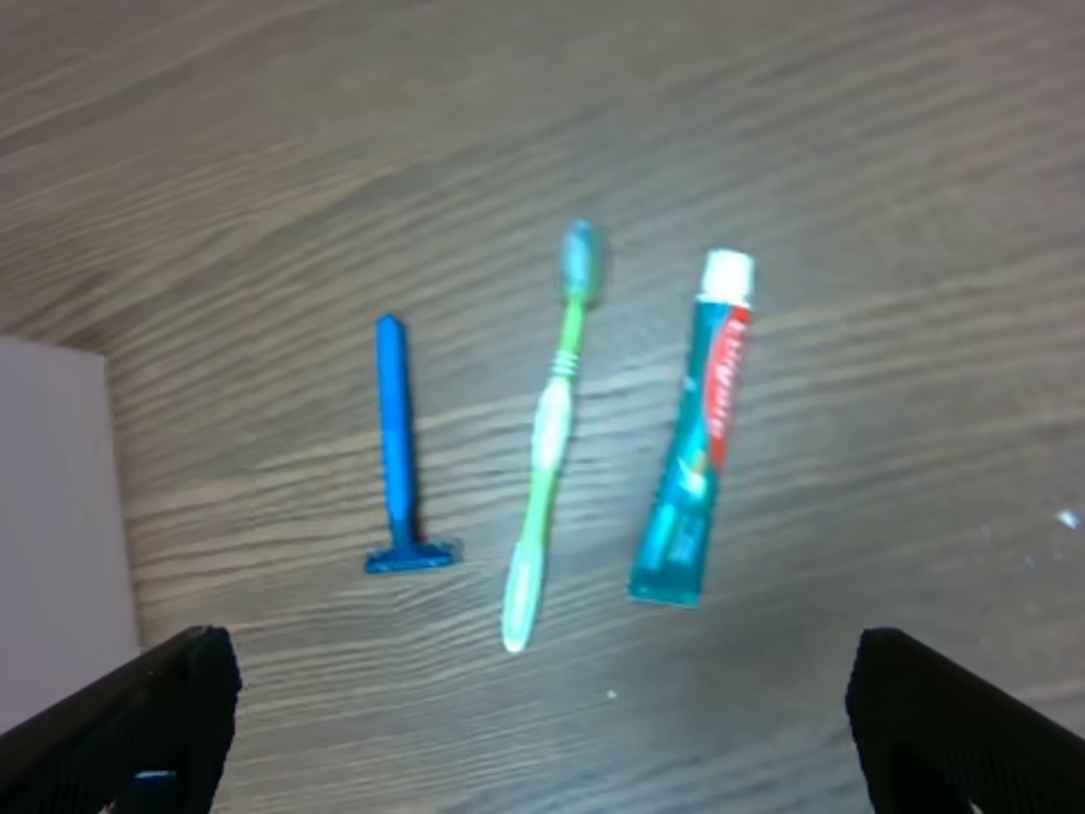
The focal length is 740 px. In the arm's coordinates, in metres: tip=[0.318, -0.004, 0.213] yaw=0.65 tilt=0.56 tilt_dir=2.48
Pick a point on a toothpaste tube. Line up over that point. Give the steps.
Toothpaste tube: at (665, 579)
Where the gripper would land: (616, 543)
Error right in the picture ≈ 0.021 m
Error up in the picture ≈ -0.014 m
Picture right, in the arm's axes = (cos(yaw), sin(yaw)) = (cos(0.65), sin(0.65)) = (0.796, 0.605)
Picture up, in the arm's axes = (-sin(yaw), cos(yaw)) = (-0.605, 0.796)
Move = error right × picture right + error up × picture up = 0.021 × (0.796, 0.605) + (-0.014) × (-0.605, 0.796) = (0.025, 0.002) m
Target = tip + move = (0.318, -0.004) + (0.025, 0.002) = (0.343, -0.002) m
Length of the move = √(0.025² + 0.002²) = 0.025 m
Lined up already (within 0.02 m)? 0.025 ≥ 0.02, so no
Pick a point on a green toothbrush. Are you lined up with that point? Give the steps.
Green toothbrush: at (579, 261)
Where the gripper would land: (616, 543)
Error right in the picture ≈ -0.014 m
Error up in the picture ≈ 0.121 m
Picture right, in the arm's axes = (cos(yaw), sin(yaw)) = (cos(0.65), sin(0.65)) = (0.796, 0.605)
Picture up, in the arm's axes = (-sin(yaw), cos(yaw)) = (-0.605, 0.796)
Move = error right × picture right + error up × picture up = -0.014 × (0.796, 0.605) + 0.121 × (-0.605, 0.796) = (-0.084, 0.088) m
Target = tip + move = (0.318, -0.004) + (-0.084, 0.088) = (0.234, 0.084) m
Length of the move = √((-0.084)² + 0.088²) = 0.122 m
Lined up (within 0.02 m)? 0.122 ≥ 0.02, so no
